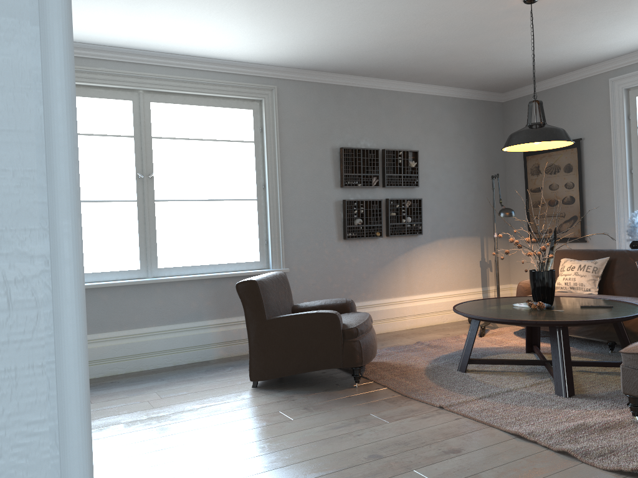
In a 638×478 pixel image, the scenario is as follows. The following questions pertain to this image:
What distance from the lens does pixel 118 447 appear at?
2972 mm

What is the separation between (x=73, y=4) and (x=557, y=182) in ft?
16.9

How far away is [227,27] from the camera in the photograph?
429 centimetres

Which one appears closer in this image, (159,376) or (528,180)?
(159,376)

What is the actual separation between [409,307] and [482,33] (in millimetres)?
2913

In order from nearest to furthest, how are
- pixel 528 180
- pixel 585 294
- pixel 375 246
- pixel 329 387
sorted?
pixel 329 387 → pixel 585 294 → pixel 375 246 → pixel 528 180

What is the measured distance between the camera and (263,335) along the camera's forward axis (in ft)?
13.0

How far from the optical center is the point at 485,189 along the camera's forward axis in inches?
267

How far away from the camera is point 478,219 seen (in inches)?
265

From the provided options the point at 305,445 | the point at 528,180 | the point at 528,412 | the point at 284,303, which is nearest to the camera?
the point at 305,445

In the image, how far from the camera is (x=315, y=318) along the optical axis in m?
3.88

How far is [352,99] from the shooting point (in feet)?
19.2

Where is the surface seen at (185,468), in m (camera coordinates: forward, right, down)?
(2.66, -0.64, 1.12)

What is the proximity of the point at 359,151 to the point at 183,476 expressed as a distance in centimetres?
398

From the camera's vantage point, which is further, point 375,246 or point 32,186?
point 375,246

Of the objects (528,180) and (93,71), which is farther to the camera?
(528,180)

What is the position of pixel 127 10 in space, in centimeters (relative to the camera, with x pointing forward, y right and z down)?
(390, -135, -159)

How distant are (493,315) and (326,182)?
8.07 feet

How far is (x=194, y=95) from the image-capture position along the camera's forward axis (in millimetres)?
5082

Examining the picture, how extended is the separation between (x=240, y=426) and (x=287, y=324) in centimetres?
89

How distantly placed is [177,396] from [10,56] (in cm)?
397

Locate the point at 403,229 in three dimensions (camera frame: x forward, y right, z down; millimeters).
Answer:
(6089, 930, -67)

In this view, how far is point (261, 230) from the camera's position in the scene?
17.6ft
